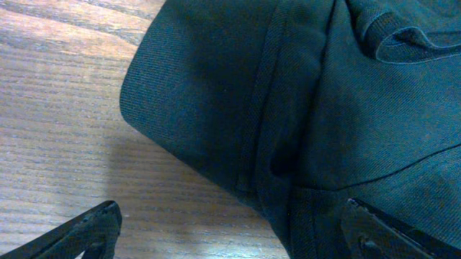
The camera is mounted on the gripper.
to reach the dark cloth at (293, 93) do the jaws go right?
yes
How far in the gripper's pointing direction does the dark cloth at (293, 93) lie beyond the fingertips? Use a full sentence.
Along the tool axis, the dark cloth at (293, 93) sits beyond the tool tip by 4.1 centimetres.
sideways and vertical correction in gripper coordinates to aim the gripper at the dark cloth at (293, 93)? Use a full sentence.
The sideways and vertical offset from the gripper's axis to the dark cloth at (293, 93) is 3.1 centimetres right and 3.8 centimetres up.
